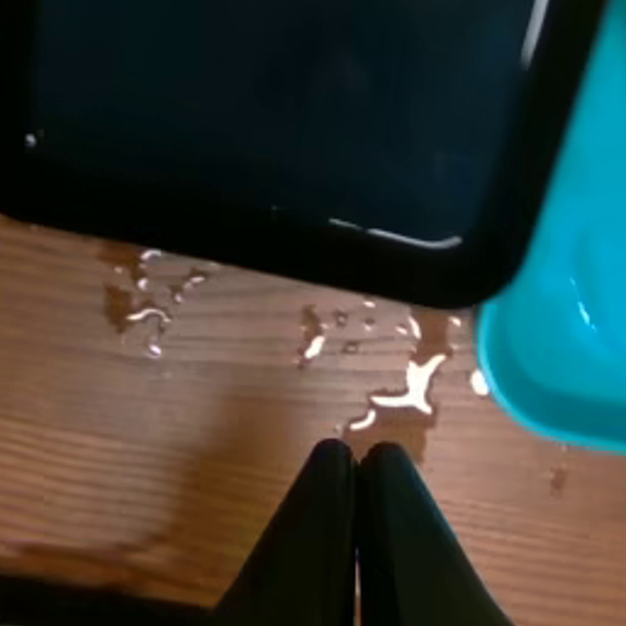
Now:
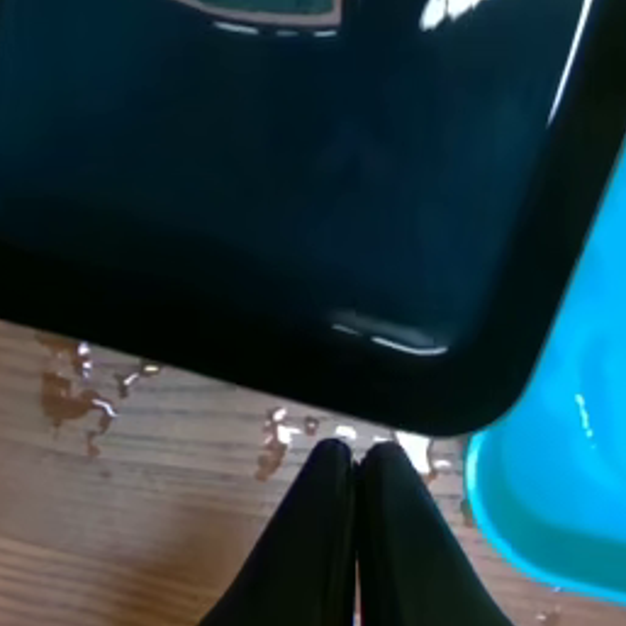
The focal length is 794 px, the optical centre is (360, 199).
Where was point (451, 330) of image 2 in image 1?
[455, 222]
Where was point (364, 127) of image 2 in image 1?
[372, 53]
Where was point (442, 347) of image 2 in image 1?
[448, 239]
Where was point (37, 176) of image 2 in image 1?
[92, 114]
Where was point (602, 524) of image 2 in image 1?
[597, 389]
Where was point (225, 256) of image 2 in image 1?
[258, 174]
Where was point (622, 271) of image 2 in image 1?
[602, 165]
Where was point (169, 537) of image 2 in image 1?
[224, 424]
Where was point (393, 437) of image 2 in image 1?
[412, 323]
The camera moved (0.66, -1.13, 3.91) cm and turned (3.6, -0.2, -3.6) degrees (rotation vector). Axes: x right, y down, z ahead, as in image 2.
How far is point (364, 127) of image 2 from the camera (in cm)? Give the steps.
Same point in image 1: (372, 53)
Lens distortion: small
Without the rotation = (372, 53) rotated by (-3.6, 0.2, 3.6) degrees = (382, 105)
Disparity in y = 105 − 127 = -22 px
Pixels from centre = 105 − 199 = -94 px
Depth = (focal length × move down − pixels from centre × move ahead) / disparity = (794 × (-1.13) − (-94) × 3.91) / (-22) = (-897.22 − (-367.54)) / (-22) = -529.68 / (-22) = 24.1 cm
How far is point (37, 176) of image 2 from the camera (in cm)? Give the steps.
Same point in image 1: (92, 114)
Lens distortion: small
Without the rotation = (92, 114) rotated by (-3.6, 0.2, 3.6) degrees = (101, 148)
Disparity in x = 101 − 37 = 64 px
Pixels from centre = 101 − 360 = -259 px
Depth = (focal length × move right − pixels from centre × move ahead) / disparity = (794 × 0.66 − (-259) × 3.91) / 64 = (524.04 − (-1012.69)) / 64 = 1536.73 / 64 = 24.0 cm
